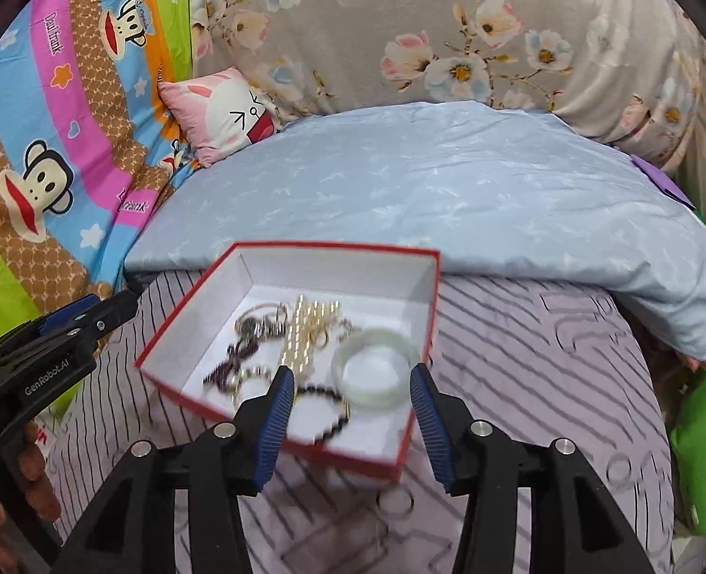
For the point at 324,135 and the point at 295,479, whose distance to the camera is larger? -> The point at 324,135.
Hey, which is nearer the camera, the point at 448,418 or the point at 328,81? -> The point at 448,418 sits closer.
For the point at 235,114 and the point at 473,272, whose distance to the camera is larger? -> The point at 235,114, I'd say.
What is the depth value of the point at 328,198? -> Roughly 436 mm.
